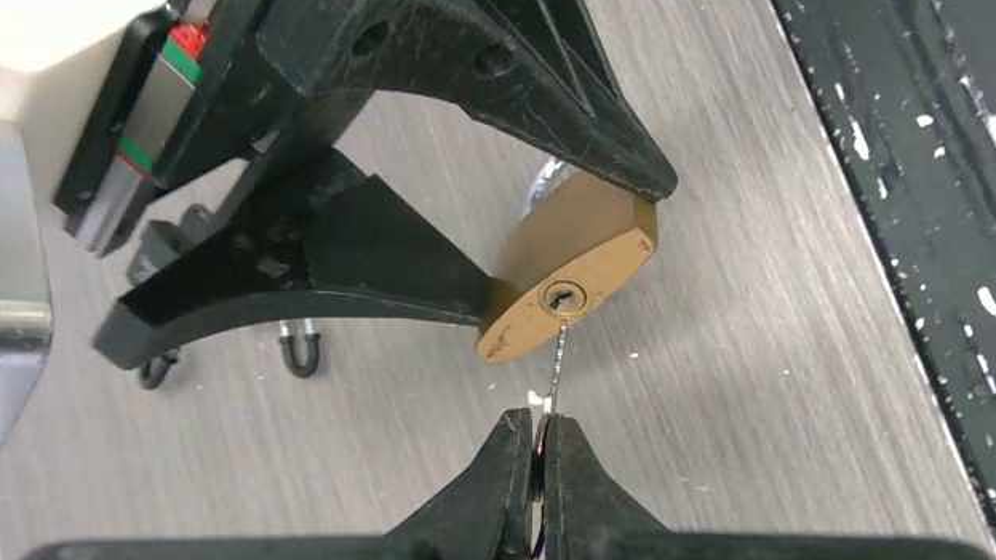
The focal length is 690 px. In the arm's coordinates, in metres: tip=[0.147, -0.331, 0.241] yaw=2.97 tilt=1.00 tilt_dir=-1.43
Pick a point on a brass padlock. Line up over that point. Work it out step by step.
Brass padlock: at (579, 247)
Spot straight below the gripper: (727, 403)
Gap right in the image ≈ -0.005 m
Gap up in the image ≈ 0.047 m
Image right, in the arm's axes = (cos(yaw), sin(yaw)) = (cos(2.97), sin(2.97)) = (-0.985, 0.171)
Image up, in the arm's axes = (-sin(yaw), cos(yaw)) = (-0.171, -0.985)
Move = gap right · image right + gap up · image up = -0.005 · (-0.985, 0.171) + 0.047 · (-0.171, -0.985) = (-0.003, -0.047) m
Target = tip + move = (0.147, -0.331) + (-0.003, -0.047) = (0.144, -0.378) m
Length of the move = √((-0.003)² + (-0.047)²) = 0.047 m
Already lined up (within 0.02 m)? 0.047 ≥ 0.02, so no
